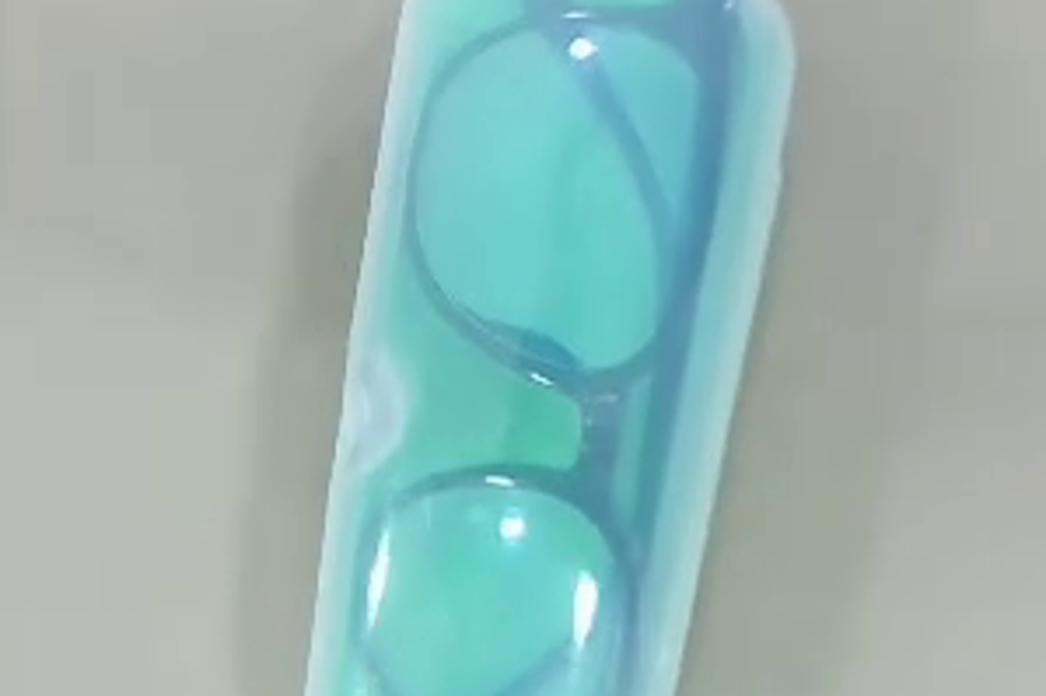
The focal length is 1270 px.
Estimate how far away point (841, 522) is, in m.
0.24
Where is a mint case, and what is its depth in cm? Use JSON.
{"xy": [543, 393], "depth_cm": 22.1}
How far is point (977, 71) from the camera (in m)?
0.23
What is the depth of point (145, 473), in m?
0.23
